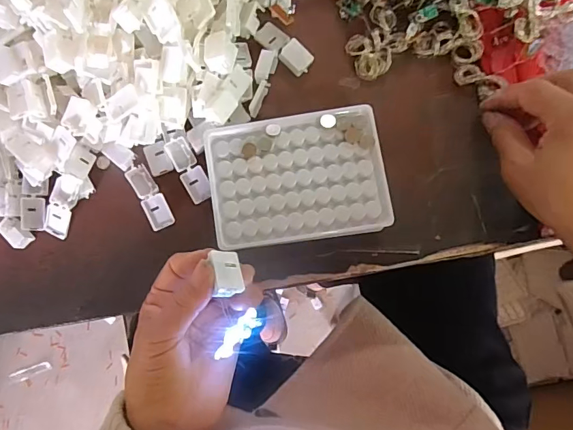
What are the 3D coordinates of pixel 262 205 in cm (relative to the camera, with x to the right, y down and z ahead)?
(-1.9, -0.7, 32.6)

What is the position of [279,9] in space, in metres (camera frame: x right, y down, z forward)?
(-0.007, -0.169, 0.360)

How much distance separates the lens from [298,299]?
1057 millimetres

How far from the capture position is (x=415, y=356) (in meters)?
0.41

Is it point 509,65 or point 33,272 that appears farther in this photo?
point 509,65

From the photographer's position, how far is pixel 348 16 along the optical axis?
0.38m

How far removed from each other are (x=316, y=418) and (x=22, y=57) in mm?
387

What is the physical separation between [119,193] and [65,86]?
0.10 meters

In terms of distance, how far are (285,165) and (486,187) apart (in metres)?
0.17

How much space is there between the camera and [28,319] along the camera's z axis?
0.33 metres

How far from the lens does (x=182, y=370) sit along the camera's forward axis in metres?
0.26

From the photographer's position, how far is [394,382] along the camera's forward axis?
0.40m

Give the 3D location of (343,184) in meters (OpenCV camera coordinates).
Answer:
(0.041, -0.023, 0.334)

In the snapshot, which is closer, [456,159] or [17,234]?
[17,234]

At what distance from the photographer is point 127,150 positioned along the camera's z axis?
0.34 m

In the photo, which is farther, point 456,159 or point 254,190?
point 456,159

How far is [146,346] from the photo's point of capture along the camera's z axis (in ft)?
0.81

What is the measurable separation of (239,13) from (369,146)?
15.5 centimetres

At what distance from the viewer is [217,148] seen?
0.33 metres

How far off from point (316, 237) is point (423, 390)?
0.18 m
